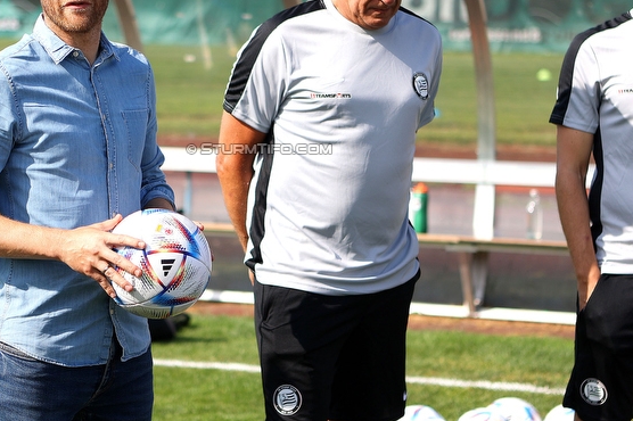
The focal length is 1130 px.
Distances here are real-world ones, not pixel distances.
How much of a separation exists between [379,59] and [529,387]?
302cm

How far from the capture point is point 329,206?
3544 mm

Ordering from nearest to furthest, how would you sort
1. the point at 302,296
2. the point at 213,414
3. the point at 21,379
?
the point at 21,379, the point at 302,296, the point at 213,414

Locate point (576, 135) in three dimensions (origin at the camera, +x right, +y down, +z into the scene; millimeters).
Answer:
(878, -253, 3849)

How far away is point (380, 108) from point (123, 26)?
4956 mm

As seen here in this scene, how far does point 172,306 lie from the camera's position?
291cm

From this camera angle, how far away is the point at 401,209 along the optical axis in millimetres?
3654

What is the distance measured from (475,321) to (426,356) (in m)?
1.02

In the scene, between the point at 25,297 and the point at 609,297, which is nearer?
the point at 25,297

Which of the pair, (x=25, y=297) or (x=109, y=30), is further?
(x=109, y=30)

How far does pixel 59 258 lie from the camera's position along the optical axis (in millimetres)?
2704

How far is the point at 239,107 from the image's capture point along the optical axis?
3.68 meters

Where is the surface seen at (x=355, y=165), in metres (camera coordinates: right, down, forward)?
(0.12, -0.14, 3.55)

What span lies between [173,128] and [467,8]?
237 inches

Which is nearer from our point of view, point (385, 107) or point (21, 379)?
point (21, 379)

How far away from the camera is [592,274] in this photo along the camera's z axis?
3831 mm

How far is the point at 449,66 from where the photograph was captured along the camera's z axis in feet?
40.6

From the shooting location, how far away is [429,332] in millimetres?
7230

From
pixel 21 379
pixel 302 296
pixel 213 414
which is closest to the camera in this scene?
pixel 21 379

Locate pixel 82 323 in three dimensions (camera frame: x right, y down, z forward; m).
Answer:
(-0.60, 0.29, 2.89)

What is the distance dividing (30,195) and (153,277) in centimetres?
39

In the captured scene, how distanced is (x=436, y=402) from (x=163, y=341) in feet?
6.38

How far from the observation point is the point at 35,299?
2850mm
